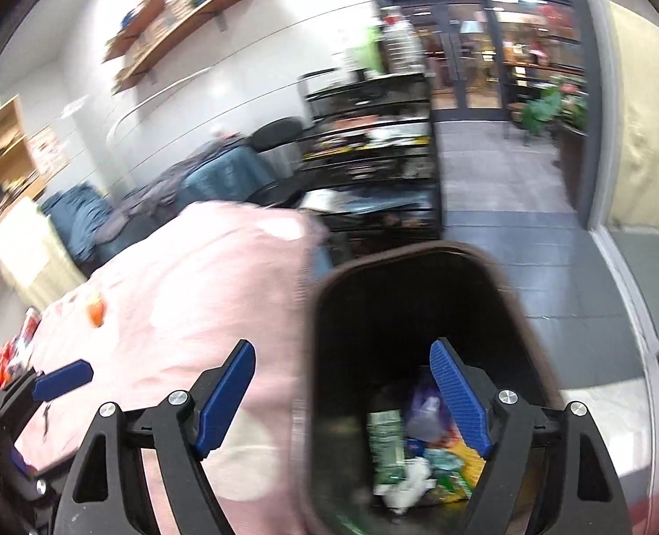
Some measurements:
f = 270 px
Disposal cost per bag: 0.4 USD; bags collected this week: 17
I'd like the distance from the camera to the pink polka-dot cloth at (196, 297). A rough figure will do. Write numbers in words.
Twenty-five centimetres
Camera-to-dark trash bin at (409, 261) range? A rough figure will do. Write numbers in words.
Thirty-one centimetres
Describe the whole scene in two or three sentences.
A gripper with blue pads reaches over a dark bin holding colourful wrappers, next to a surface draped in pink cloth with pale dots. Behind it are a black multi-level rack full of items, a dark seat and some blue and grey fabric, with wooden shelves on the white wall. On the right, a tiled floor leads to a doorway area with a potted plant.
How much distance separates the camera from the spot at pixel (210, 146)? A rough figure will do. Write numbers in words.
One hundred fourteen centimetres
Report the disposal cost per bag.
The disposal cost is 0.4 USD per bag.
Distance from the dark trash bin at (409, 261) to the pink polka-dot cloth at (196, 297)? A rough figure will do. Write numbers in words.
Twenty-four centimetres
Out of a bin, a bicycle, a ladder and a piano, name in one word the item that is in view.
Bin
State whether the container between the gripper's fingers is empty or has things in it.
It has some colourful wrappers and other items in it.
